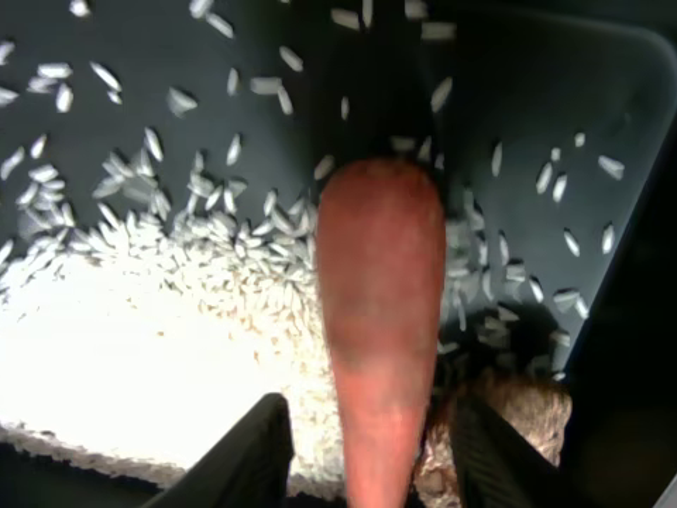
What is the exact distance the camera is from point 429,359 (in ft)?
0.36

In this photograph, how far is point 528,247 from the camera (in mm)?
113

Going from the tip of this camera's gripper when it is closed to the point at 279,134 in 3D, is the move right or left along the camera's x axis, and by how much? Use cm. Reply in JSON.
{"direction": "left", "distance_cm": 1.9}

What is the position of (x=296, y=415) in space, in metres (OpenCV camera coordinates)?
(-0.013, 0.052, 0.149)

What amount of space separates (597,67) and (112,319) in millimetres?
145

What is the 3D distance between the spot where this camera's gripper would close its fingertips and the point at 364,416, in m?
0.02

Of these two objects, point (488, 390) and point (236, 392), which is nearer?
point (488, 390)

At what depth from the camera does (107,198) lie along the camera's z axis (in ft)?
0.40

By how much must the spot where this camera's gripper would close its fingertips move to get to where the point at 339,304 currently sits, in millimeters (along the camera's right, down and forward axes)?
(-5, -23, 3)

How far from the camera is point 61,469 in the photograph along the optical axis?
0.18 metres

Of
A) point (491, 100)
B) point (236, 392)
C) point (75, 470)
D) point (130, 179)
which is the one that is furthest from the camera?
point (75, 470)

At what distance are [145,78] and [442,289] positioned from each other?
0.08 meters

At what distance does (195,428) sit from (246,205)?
0.281 feet

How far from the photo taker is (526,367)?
130 millimetres

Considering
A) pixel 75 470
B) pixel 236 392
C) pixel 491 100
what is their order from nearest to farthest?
pixel 491 100, pixel 236 392, pixel 75 470

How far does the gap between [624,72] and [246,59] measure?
81 mm

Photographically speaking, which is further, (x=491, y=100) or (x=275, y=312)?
(x=275, y=312)

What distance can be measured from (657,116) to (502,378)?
0.242 feet

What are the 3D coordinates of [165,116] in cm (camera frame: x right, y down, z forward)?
(-4.1, -3.2, 11.1)

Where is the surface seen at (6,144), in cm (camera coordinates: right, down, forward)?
(-8.3, -2.7, 12.0)

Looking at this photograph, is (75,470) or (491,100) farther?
(75,470)

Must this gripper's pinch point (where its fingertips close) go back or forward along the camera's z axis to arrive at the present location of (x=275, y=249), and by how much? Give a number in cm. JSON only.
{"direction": "forward", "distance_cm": 2.8}

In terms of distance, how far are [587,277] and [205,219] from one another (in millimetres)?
101

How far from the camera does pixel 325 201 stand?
93mm

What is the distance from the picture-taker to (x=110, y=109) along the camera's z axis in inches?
4.40

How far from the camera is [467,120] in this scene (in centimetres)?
10.2

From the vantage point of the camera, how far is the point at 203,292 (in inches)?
5.21
